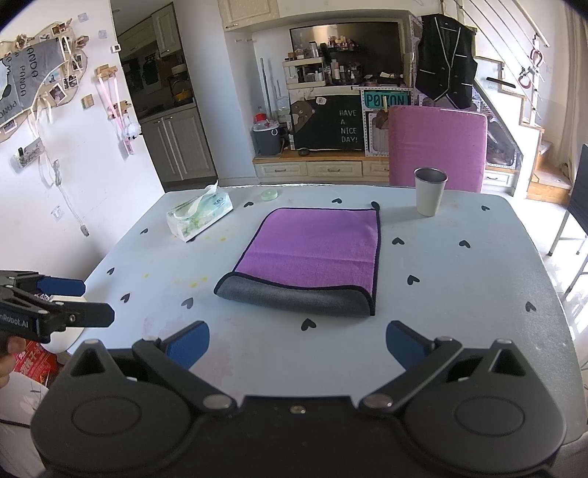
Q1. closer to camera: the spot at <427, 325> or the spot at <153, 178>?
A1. spot at <427, 325>

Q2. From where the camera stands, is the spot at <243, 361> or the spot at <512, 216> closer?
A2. spot at <243, 361>

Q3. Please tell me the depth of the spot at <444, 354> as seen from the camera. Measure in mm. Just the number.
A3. 74

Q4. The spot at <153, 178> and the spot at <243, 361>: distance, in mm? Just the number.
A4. 1355

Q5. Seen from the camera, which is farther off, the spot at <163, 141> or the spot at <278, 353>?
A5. spot at <163, 141>

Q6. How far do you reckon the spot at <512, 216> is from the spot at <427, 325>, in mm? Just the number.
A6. 461

